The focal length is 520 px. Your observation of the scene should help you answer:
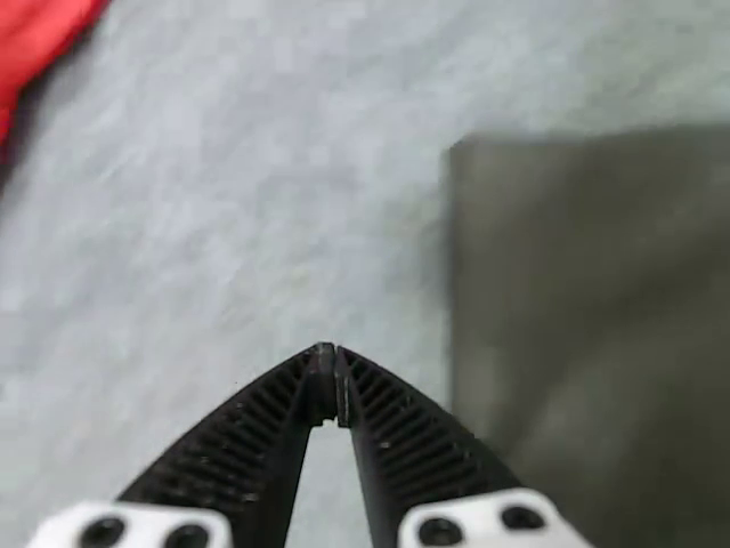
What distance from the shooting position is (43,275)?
0.576 ft

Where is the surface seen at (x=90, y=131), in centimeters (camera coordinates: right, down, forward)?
(-8.7, -4.6, 17.3)

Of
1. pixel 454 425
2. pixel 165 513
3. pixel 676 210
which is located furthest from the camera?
pixel 676 210

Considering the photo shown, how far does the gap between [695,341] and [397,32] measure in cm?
13.7

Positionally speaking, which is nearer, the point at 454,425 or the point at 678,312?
the point at 454,425

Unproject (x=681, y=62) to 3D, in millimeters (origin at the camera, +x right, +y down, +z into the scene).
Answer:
(104, -65, 164)

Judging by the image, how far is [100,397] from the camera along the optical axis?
17.5cm

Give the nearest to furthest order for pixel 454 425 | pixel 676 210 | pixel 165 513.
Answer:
pixel 165 513 → pixel 454 425 → pixel 676 210

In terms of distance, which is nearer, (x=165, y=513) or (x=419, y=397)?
(x=165, y=513)

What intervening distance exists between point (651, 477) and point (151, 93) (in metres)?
0.205

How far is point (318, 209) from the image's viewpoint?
170 millimetres

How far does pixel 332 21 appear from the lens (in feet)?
0.553

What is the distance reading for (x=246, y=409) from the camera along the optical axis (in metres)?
0.104

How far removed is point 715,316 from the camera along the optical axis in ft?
0.540

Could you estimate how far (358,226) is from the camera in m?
0.170

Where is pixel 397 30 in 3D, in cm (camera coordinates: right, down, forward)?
(1.4, -7.7, 16.8)

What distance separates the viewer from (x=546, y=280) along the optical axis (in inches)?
6.57

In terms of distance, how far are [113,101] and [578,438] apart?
0.615ft

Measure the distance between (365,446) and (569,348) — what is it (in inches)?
3.89

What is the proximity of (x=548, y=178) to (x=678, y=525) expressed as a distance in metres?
0.119

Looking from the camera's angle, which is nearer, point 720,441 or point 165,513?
point 165,513

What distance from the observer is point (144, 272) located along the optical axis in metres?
0.174

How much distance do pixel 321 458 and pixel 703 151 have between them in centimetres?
15.7
